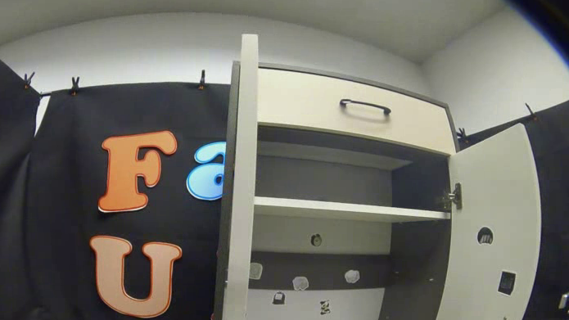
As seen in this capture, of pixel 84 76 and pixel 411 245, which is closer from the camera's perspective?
pixel 411 245

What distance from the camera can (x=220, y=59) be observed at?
42.64 inches

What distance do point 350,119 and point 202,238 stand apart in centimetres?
57.9

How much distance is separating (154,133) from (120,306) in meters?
0.698

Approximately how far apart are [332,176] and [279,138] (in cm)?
30.0

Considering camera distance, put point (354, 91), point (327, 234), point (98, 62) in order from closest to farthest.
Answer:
point (354, 91) < point (327, 234) < point (98, 62)

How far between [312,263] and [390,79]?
4.854 feet

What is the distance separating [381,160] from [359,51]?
1296mm

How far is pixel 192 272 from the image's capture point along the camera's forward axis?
700 millimetres

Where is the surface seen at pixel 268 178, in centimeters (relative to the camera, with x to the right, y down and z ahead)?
(-4.4, 5.8, 74.3)

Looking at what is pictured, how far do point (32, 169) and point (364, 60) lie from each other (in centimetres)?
191.0

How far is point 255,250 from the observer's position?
67.0 cm

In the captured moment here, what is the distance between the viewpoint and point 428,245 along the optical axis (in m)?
0.579

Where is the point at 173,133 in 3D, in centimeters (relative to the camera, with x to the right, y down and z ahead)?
(-38.1, -11.8, 86.7)

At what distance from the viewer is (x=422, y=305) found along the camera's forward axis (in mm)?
512

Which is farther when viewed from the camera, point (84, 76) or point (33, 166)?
point (84, 76)

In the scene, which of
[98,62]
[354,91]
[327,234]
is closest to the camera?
[354,91]

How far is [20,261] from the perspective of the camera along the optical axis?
1.551 ft

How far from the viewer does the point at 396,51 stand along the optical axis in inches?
69.59

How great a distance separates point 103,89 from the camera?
85.8cm

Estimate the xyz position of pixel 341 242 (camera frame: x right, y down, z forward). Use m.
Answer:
(0.177, 0.264, 0.725)

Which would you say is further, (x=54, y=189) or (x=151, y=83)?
(x=151, y=83)

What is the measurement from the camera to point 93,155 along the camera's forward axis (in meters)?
0.753
